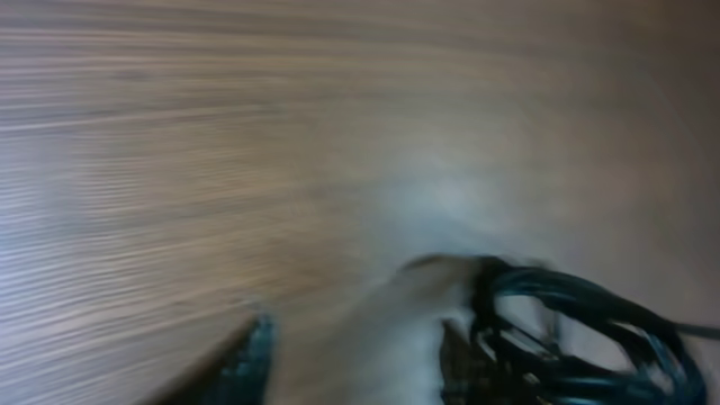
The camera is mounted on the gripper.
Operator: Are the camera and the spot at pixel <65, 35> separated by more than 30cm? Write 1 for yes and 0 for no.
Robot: 0
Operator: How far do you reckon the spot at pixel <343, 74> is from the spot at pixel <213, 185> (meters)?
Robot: 0.11m
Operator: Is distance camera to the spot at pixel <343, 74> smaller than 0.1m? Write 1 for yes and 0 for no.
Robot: 0
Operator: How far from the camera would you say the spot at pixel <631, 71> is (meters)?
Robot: 0.41m
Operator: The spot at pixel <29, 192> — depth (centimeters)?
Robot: 16cm
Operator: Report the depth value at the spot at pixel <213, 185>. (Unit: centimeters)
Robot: 20cm
